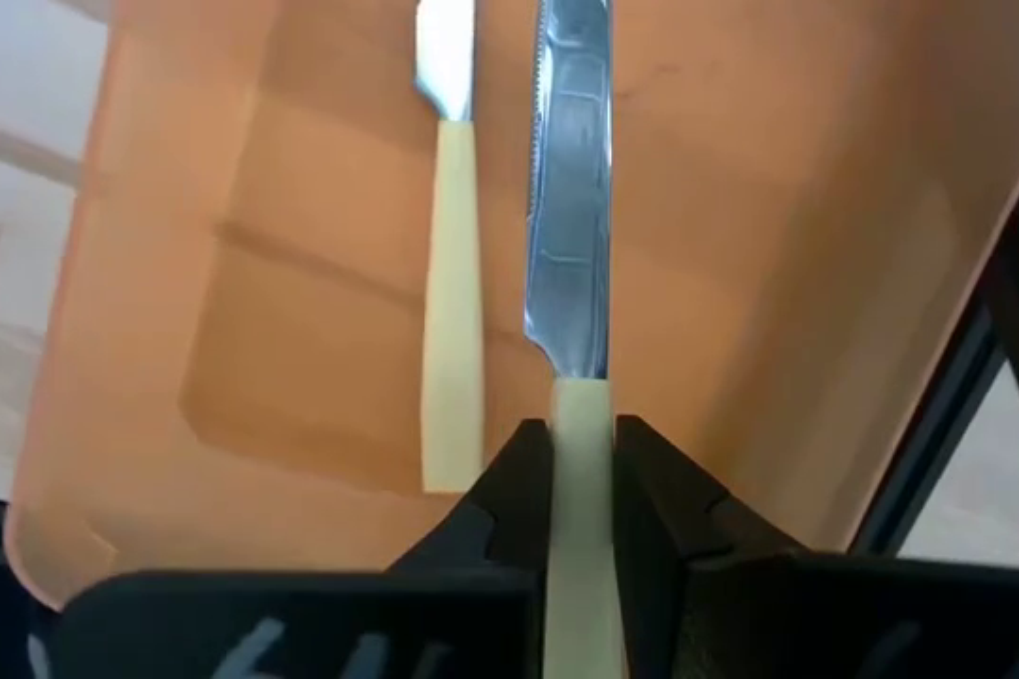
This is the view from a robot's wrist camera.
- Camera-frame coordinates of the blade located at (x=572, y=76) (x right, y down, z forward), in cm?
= 1.2, -4.9, 11.2
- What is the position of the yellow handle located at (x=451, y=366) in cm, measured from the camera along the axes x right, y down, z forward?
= -1.7, 0.7, 18.7
